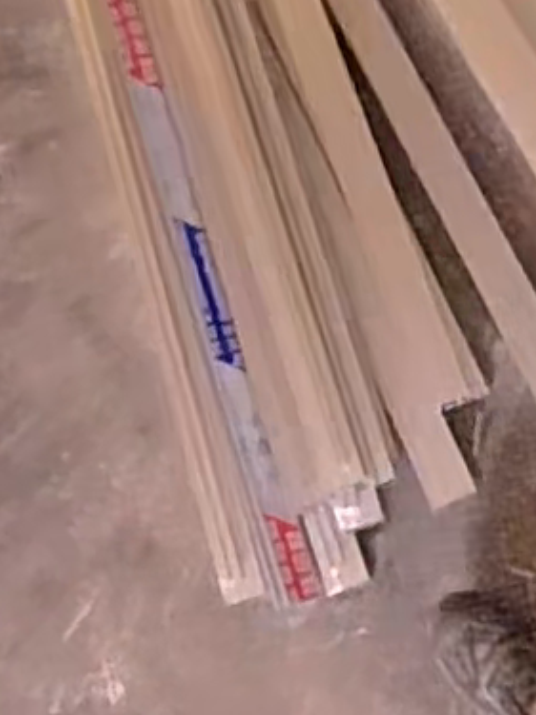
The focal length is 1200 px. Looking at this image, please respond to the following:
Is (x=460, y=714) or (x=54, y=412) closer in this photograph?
(x=460, y=714)

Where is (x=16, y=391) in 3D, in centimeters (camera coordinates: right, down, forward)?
(-28.4, 3.9, 138.1)

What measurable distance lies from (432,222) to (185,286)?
10.87 inches

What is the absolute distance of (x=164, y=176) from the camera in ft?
4.365

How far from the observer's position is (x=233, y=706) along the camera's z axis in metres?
1.256

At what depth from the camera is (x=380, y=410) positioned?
1.253m

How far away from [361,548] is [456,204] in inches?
15.13

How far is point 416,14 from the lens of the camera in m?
1.333

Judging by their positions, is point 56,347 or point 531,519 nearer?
point 531,519

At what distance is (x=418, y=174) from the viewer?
130.9cm

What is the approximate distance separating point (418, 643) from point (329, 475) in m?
0.200

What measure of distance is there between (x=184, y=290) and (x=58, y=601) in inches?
14.54

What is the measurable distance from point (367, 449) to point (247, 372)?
0.497 ft

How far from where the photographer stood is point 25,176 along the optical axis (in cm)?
141.2

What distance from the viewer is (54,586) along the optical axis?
1339 millimetres

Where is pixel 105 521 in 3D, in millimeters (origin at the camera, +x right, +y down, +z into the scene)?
(-178, 182, 1339)

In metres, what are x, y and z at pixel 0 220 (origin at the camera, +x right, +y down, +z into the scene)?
(-0.308, -0.159, 1.416)

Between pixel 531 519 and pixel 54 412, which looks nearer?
pixel 531 519

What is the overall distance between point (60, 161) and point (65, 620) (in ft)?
1.702

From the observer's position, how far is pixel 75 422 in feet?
4.479

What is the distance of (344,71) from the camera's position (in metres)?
1.327
